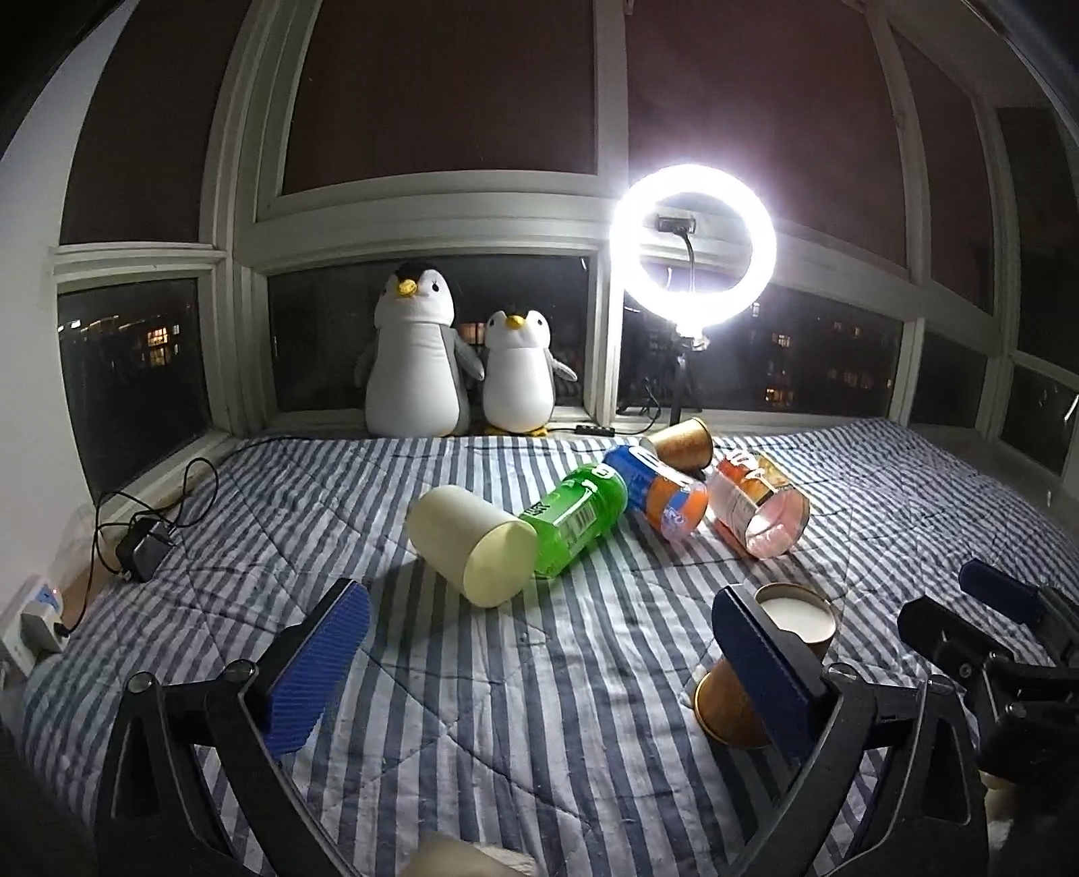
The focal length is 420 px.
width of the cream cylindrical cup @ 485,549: 2.7 inches
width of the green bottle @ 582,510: 2.2 inches
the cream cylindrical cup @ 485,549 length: 4.4 inches
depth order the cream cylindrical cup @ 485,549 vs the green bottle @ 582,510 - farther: the green bottle
